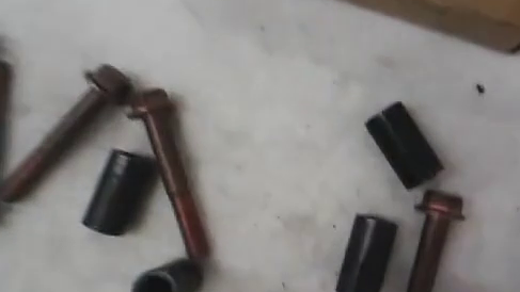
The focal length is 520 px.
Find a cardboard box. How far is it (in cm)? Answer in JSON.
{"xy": [485, 17], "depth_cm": 19.2}
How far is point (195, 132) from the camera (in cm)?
22.9
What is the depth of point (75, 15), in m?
0.234
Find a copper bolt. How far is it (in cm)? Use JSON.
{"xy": [153, 108], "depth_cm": 22.0}
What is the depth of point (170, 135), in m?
0.225
